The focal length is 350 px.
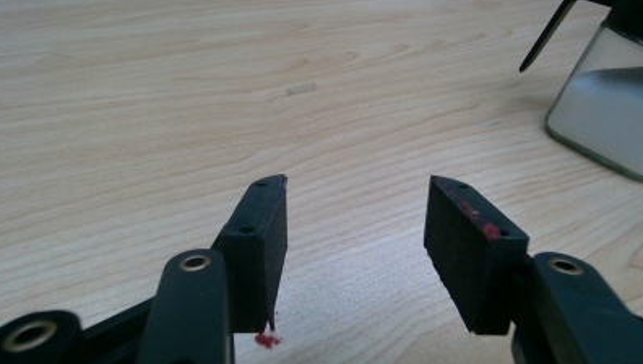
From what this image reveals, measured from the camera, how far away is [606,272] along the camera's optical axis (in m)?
0.154

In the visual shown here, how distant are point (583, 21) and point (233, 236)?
1.475 ft

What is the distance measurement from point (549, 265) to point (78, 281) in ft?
0.528

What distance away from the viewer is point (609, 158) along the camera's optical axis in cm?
19.3

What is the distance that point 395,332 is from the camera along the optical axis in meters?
0.132

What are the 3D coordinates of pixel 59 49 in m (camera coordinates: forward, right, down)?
(0.269, -0.201, -0.101)

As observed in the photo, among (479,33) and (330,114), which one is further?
(479,33)

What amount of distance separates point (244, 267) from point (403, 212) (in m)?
0.115

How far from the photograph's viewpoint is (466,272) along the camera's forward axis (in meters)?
0.078

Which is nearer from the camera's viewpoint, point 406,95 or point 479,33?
point 406,95

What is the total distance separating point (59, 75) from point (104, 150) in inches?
3.86

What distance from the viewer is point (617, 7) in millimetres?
168

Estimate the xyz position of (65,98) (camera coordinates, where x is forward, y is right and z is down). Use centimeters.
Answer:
(22.6, -16.4, -5.4)

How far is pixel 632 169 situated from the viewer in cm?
18.8

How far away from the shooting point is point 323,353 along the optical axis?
0.412 ft

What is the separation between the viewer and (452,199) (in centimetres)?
8.6

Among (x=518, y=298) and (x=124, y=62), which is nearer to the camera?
(x=518, y=298)
